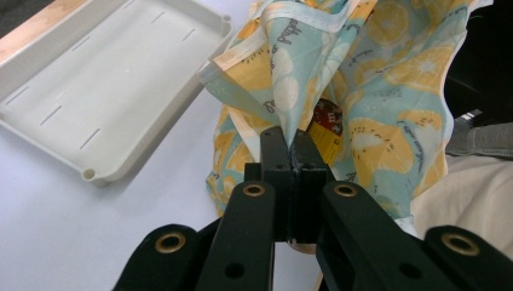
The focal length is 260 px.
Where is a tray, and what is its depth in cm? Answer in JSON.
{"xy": [101, 86], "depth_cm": 38.3}
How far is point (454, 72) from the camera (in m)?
0.443
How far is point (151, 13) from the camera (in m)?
0.452
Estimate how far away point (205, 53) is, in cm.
43.9
